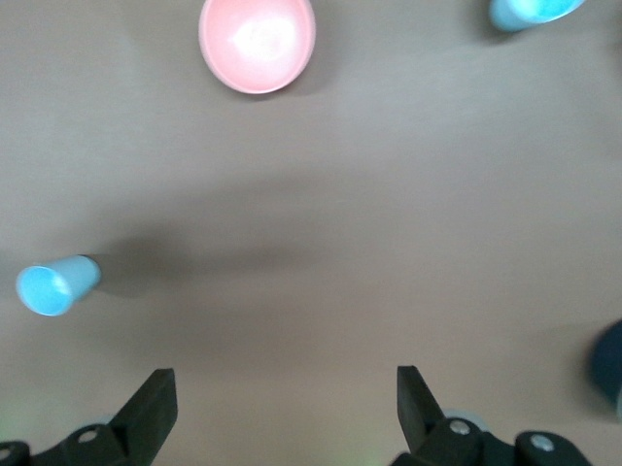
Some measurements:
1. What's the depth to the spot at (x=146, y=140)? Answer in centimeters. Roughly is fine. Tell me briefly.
Depth: 55 cm.
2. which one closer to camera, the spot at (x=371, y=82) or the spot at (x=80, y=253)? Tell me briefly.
The spot at (x=371, y=82), I think.
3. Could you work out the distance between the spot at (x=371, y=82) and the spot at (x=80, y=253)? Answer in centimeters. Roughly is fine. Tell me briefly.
That's roughly 53 cm.
